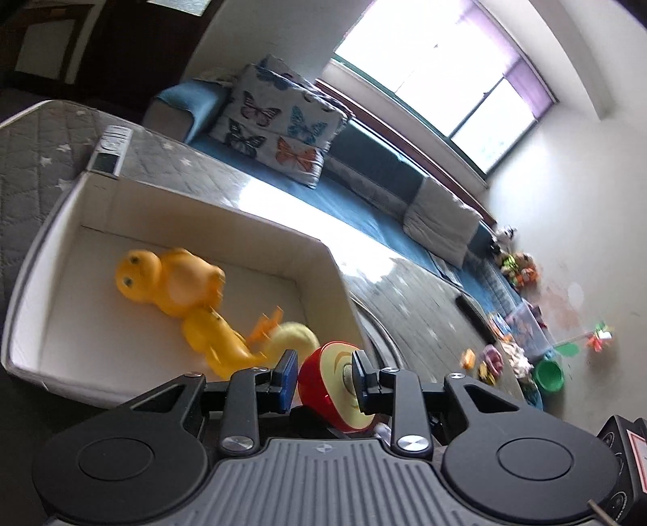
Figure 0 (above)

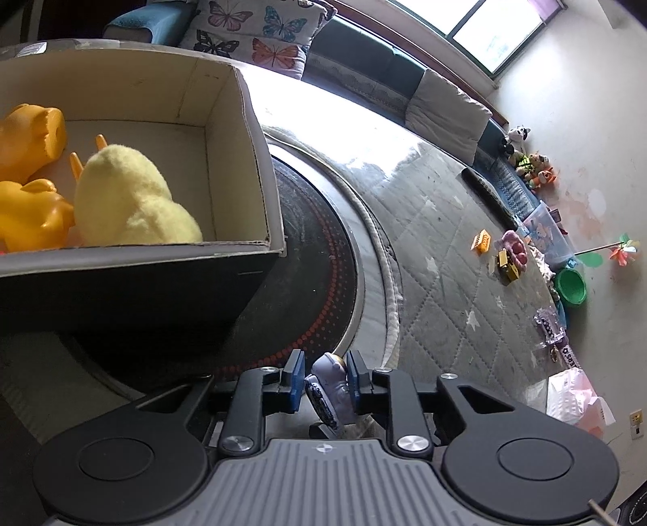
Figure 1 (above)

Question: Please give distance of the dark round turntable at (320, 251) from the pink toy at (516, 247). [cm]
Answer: The direct distance between the dark round turntable at (320, 251) and the pink toy at (516, 247) works out to 40.4 centimeters.

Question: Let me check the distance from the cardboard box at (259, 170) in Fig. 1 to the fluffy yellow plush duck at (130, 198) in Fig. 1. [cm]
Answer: Measured in 3D, the distance from the cardboard box at (259, 170) in Fig. 1 to the fluffy yellow plush duck at (130, 198) in Fig. 1 is 6.3 centimeters.

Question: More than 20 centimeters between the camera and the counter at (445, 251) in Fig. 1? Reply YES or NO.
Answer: YES.

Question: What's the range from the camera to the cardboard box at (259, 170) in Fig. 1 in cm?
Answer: The range from the camera to the cardboard box at (259, 170) in Fig. 1 is 13.6 centimeters.

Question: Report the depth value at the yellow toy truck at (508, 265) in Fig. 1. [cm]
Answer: The range from the camera to the yellow toy truck at (508, 265) in Fig. 1 is 37.2 centimeters.

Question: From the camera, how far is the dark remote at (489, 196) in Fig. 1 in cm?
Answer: Along the camera's viewing axis, the dark remote at (489, 196) in Fig. 1 is 51.6 centimeters out.

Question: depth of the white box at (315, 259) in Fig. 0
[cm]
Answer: The distance between the camera and the white box at (315, 259) in Fig. 0 comes out to 35.5 centimeters.

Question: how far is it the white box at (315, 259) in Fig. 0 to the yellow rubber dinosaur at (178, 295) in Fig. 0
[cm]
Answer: The yellow rubber dinosaur at (178, 295) in Fig. 0 lies at a distance from the white box at (315, 259) in Fig. 0 of about 17.5 centimeters.

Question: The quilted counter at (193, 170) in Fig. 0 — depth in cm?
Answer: The camera is separated from the quilted counter at (193, 170) in Fig. 0 by 41.6 centimeters.

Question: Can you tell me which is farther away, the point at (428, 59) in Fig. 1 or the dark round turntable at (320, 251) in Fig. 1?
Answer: In terms of distance to the camera, between the point at (428, 59) in Fig. 1 and the dark round turntable at (320, 251) in Fig. 1 the larger belongs to the point at (428, 59) in Fig. 1.

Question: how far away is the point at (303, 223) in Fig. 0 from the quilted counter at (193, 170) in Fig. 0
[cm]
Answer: The 3D distance between the quilted counter at (193, 170) in Fig. 0 and the point at (303, 223) in Fig. 0 comes to 20.4 centimeters.

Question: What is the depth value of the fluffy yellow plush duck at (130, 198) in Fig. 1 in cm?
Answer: The distance between the lens and the fluffy yellow plush duck at (130, 198) in Fig. 1 is 10.6 centimeters.

